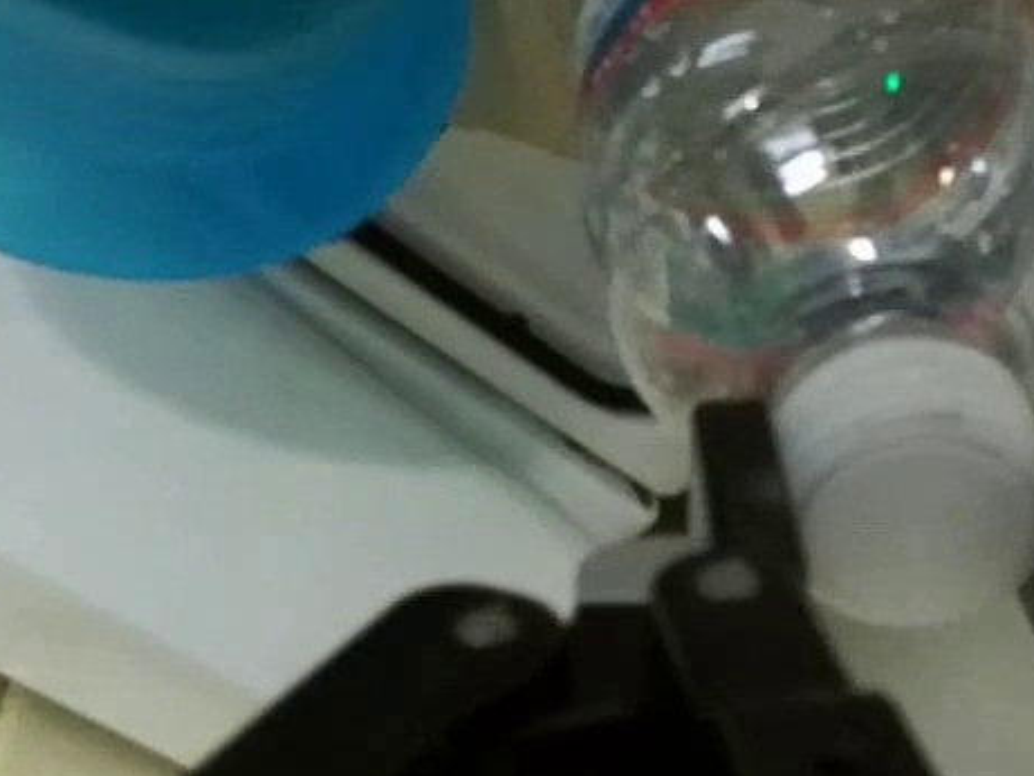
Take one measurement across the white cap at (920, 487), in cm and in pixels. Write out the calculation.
True size ≈ 2.8 cm
Edges: (887, 338), (951, 620)
Apparent size = √((951 - 887)² + (620 - 338)²) = 289 px
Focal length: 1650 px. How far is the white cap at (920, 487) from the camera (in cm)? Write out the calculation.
Depth = focal length × true size / apparent size = 1650 × 2.8 / 289 = 16.0 cm
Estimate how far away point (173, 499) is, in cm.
38.2
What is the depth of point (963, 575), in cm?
15.7
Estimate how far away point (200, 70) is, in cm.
29.2
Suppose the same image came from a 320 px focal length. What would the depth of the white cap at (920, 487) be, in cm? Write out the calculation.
Depth = focal length × true size / apparent size = 320 × 2.8 / 289 = 3.1 cm
